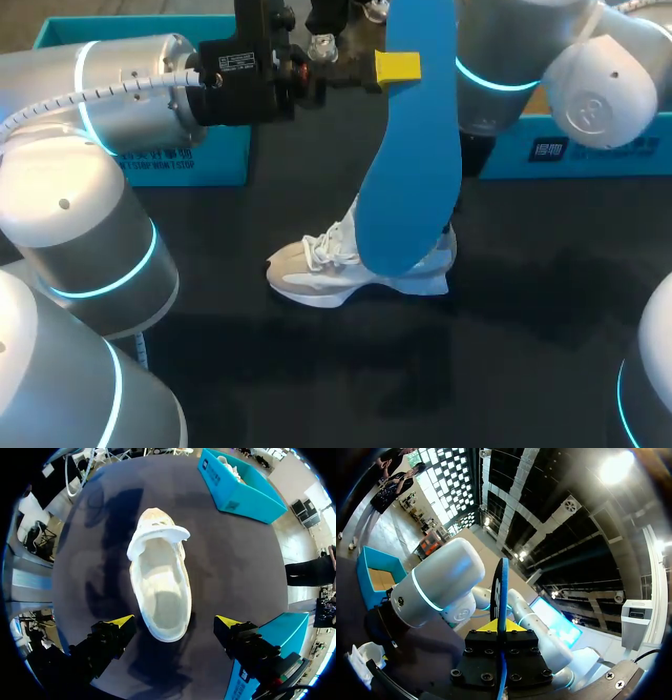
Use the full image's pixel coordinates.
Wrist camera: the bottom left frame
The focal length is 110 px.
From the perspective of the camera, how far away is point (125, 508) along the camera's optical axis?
11.11 inches

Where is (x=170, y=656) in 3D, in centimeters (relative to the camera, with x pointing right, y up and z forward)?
(-1.3, -20.6, 23.2)

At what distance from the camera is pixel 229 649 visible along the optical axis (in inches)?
2.65

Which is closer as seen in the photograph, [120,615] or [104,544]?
[120,615]

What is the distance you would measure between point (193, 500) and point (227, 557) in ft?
0.736

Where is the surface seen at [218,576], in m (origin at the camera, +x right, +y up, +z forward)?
(0.115, 0.002, 0.274)

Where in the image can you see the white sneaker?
(160, 589)

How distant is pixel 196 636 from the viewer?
0.246 m

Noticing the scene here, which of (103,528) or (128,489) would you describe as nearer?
(103,528)

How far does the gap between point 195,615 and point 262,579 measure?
0.259m

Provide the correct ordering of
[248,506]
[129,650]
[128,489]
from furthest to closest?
[128,489] > [248,506] > [129,650]

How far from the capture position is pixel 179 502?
0.300 meters

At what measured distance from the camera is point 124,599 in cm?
24.4

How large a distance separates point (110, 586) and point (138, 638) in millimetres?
151

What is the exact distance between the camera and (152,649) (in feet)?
0.760

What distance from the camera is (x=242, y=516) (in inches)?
12.46

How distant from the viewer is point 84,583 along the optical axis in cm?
23.7

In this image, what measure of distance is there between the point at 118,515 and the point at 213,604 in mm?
383
